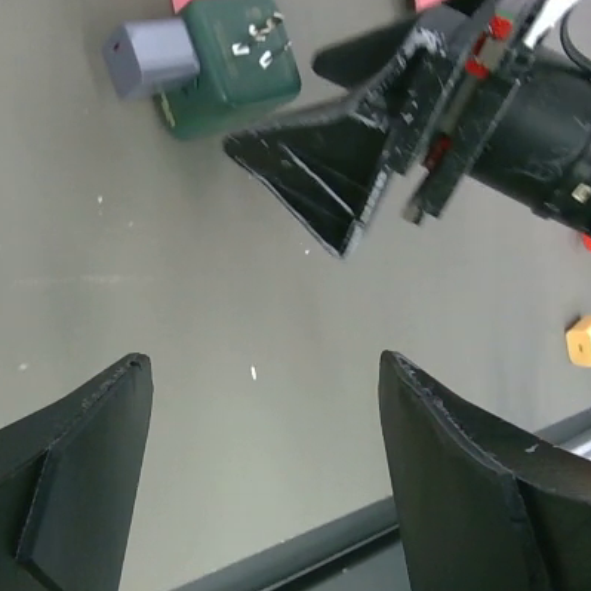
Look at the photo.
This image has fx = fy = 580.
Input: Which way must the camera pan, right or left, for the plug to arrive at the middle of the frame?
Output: Left.
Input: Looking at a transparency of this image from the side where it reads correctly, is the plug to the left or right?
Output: Left.
